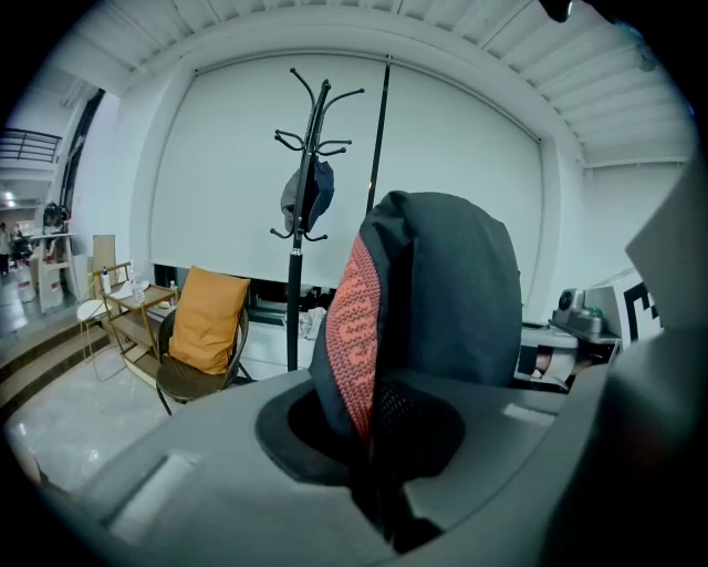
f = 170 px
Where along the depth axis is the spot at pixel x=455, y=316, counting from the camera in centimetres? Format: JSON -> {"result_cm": 9.5}
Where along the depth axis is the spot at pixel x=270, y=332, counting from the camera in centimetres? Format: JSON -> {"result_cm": 103.9}
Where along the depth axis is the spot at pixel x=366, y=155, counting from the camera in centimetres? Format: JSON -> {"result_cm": 87.0}
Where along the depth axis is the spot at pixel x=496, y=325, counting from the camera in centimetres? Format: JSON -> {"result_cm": 9.1}
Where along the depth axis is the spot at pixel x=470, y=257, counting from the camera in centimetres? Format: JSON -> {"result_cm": 10.0}
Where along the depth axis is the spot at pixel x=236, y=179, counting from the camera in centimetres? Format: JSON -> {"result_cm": 82.0}
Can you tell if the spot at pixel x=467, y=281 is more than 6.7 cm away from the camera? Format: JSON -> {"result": true}
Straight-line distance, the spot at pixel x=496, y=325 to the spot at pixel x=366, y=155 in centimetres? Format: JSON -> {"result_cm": 111.1}
